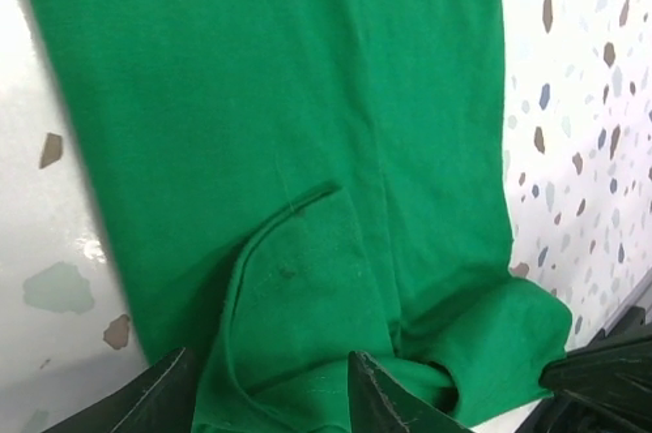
Prompt: Does the green cloth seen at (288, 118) lie closer than 6.1 centimetres to the tips of the claw? (yes/no)
Response: no

